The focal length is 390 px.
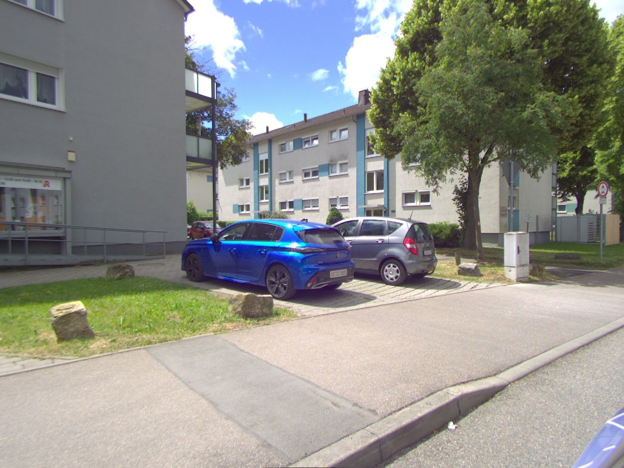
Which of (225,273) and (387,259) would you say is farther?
(387,259)

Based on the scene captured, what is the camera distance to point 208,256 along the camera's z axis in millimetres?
8418

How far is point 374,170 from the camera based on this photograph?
92.4 ft

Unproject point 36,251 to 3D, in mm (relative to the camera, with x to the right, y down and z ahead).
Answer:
(-8401, 509, 11741)

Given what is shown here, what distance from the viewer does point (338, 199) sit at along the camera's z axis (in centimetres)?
3124

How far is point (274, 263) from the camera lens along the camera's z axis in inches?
291

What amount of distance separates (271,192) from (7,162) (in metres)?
26.7

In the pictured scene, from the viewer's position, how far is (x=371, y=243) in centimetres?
956

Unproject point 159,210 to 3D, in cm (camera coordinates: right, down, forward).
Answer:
(-590, -87, 1494)

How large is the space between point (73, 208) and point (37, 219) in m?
1.12

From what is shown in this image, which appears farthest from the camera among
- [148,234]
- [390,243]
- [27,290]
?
[148,234]

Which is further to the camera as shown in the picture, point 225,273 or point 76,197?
point 76,197

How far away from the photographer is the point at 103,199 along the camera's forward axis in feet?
43.5

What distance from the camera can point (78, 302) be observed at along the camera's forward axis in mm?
6251

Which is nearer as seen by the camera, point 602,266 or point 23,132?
point 23,132

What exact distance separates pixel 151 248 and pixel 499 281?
1192 centimetres

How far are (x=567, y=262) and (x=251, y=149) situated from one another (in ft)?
101

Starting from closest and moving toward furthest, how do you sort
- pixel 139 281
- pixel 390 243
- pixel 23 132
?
pixel 139 281, pixel 390 243, pixel 23 132

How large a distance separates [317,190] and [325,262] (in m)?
26.0

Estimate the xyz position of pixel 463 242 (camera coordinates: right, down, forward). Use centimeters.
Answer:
(741, 39, 1897)

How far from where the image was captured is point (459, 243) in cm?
2105

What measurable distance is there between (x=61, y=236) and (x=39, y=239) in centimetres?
206

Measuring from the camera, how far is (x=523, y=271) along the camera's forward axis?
10.1 m
